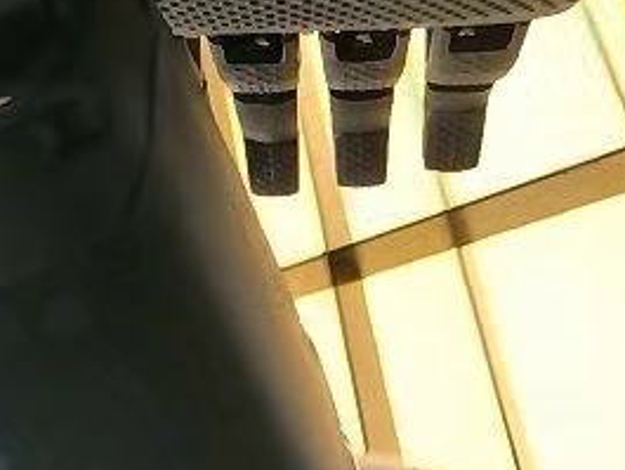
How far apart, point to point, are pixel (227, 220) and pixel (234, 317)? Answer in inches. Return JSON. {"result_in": 0.4}
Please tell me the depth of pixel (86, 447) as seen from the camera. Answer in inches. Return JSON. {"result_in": 2.6}
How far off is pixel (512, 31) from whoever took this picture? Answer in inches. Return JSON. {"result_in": 5.3}
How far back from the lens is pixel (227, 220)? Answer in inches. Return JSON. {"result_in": 2.6}
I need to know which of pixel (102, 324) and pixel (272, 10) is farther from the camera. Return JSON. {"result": "pixel (272, 10)"}
